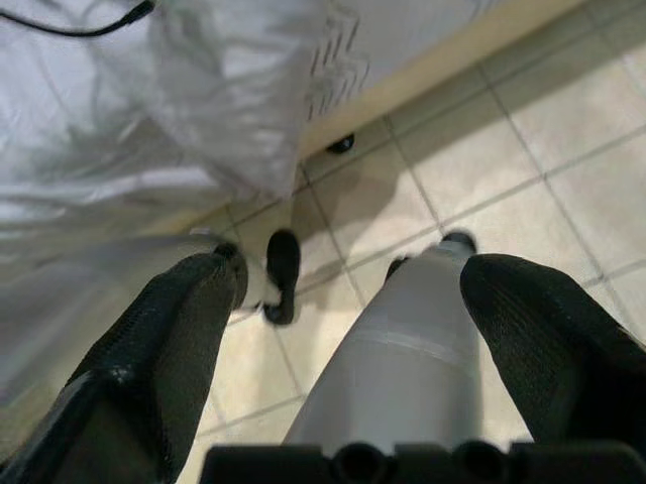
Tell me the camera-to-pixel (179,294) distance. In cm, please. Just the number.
7.5
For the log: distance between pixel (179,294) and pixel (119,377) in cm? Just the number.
1.9
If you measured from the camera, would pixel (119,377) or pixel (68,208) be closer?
pixel (119,377)
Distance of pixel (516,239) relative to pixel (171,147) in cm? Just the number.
52.7
